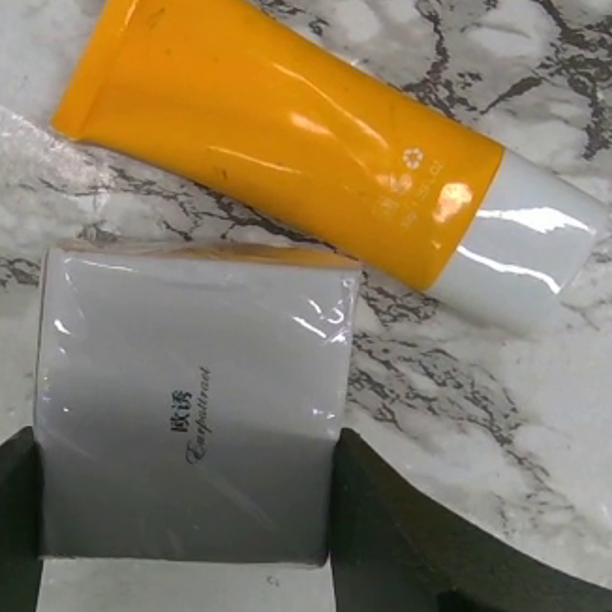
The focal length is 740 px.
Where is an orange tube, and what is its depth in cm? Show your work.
Location: (273, 119)
Edges: (96, 29), (585, 260)
Apparent size = √((585 - 96)² + (260 - 29)²) = 541 px
Physical size ≈ 11.6 cm
Distance = focal length · physical size / apparent size = 740 · 11.6 / 541 = 15.9 cm
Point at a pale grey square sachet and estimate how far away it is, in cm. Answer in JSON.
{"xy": [188, 400], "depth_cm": 13.2}
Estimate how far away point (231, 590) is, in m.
0.188
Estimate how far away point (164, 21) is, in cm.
15.4
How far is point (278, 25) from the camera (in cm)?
15.4
